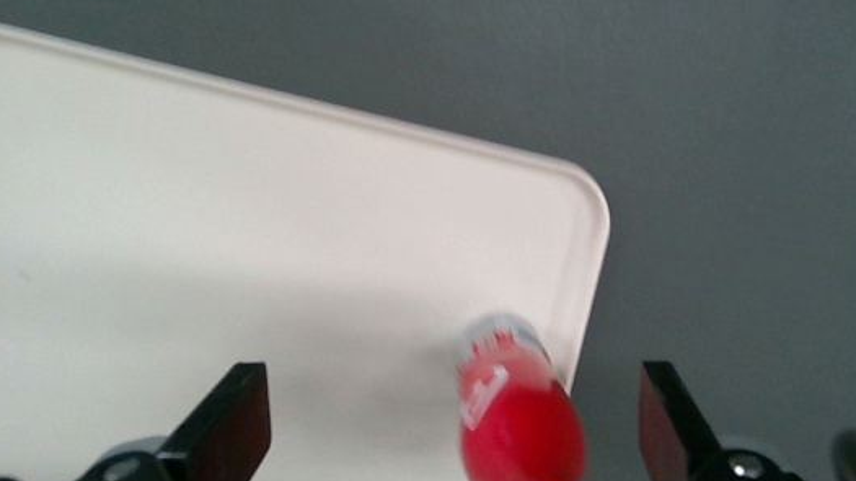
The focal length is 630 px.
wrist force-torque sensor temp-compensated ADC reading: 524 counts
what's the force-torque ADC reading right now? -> The force-torque ADC reads 524 counts.
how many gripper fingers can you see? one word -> Two
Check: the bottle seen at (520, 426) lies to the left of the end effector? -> no
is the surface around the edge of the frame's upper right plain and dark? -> Yes, plain and dark.
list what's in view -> A red bottle with a pale cap, a white tray, a dark grey surface and two gripper fingers.
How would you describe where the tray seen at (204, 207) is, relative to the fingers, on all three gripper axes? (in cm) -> 14.3 cm left, 0.3 cm up, 18.3 cm forward
